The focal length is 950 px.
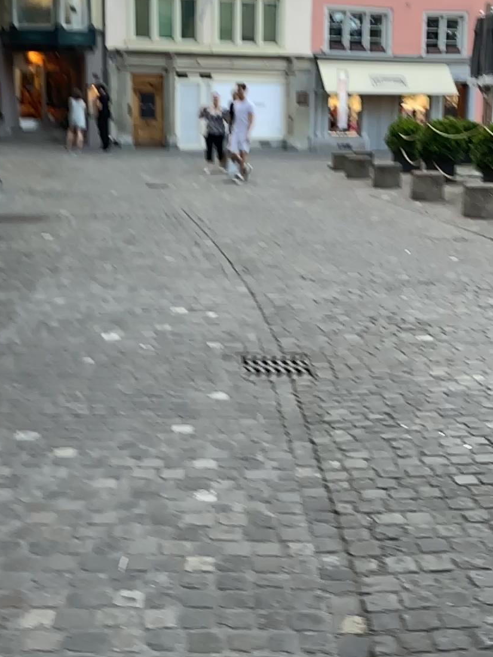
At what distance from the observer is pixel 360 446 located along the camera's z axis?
385 cm

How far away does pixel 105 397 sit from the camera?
440cm

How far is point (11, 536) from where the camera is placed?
2972mm

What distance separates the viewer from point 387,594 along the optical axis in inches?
105

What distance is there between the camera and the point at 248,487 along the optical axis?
136 inches

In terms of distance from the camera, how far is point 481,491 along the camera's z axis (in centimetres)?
336

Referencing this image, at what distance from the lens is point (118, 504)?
10.6ft

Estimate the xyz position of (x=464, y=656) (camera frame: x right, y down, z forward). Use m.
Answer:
(0.54, 0.81, 2.36)

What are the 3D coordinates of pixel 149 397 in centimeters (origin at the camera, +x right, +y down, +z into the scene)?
(-45, 32, 442)

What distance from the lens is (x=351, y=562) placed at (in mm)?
2863

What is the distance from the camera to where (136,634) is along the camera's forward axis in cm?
244
